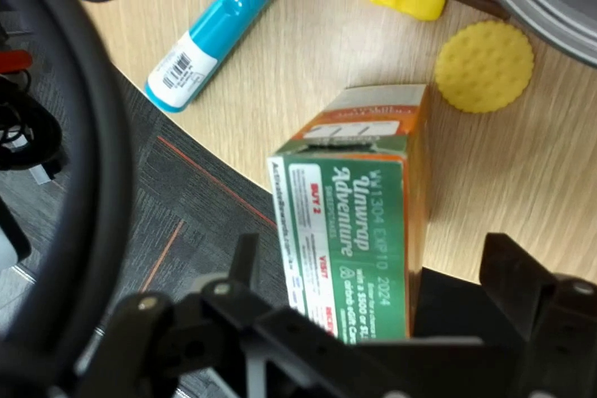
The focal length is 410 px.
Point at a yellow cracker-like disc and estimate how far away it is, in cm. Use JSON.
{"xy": [484, 65], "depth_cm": 21.9}
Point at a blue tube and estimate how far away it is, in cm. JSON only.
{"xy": [199, 56], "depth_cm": 24.2}
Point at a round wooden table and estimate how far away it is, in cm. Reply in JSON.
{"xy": [547, 168], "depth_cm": 23.4}
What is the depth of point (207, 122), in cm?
29.2
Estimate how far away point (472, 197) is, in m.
0.255
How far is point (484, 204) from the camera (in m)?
0.254
